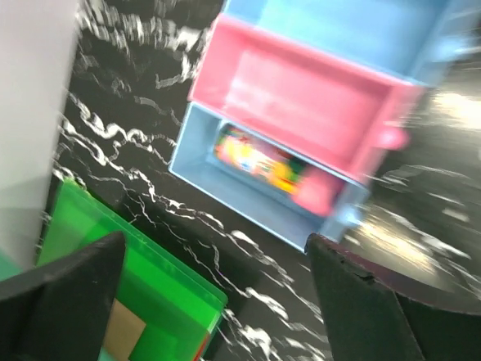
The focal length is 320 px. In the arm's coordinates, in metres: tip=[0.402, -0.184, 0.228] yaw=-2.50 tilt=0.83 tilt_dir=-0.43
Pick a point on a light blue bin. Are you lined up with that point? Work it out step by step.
Light blue bin: at (409, 40)
Where the gripper would land if lowered straight down: (301, 196)
Offset right in the picture ~ 0.078 m
Offset up in the picture ~ 0.136 m
Picture right, in the arm's axes = (cos(yaw), sin(yaw)) = (cos(-2.50), sin(-2.50)) = (-0.801, -0.598)
Picture up, in the arm's axes = (-sin(yaw), cos(yaw)) = (0.598, -0.801)
Move = offset right * picture right + offset up * picture up = 0.078 * (-0.801, -0.598) + 0.136 * (0.598, -0.801) = (0.019, -0.156) m
Target = tip + move = (0.402, -0.184) + (0.019, -0.156) = (0.421, -0.340) m
Length of the move = sqrt(0.019**2 + (-0.156)**2) = 0.157 m
Lined up (within 0.02 m)? 0.157 >= 0.02, so no
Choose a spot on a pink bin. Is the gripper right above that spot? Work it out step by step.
Pink bin: at (330, 110)
Where the gripper would land if lowered straight down: (301, 196)
Offset right in the picture ~ 0.017 m
Offset up in the picture ~ 0.081 m
Picture right, in the arm's axes = (cos(yaw), sin(yaw)) = (cos(-2.50), sin(-2.50)) = (-0.801, -0.598)
Picture up, in the arm's axes = (-sin(yaw), cos(yaw)) = (0.598, -0.801)
Move = offset right * picture right + offset up * picture up = 0.017 * (-0.801, -0.598) + 0.081 * (0.598, -0.801) = (0.035, -0.075) m
Target = tip + move = (0.402, -0.184) + (0.035, -0.075) = (0.437, -0.259) m
Length of the move = sqrt(0.035**2 + (-0.075)**2) = 0.083 m
Lined up (within 0.02 m)? 0.083 >= 0.02, so no
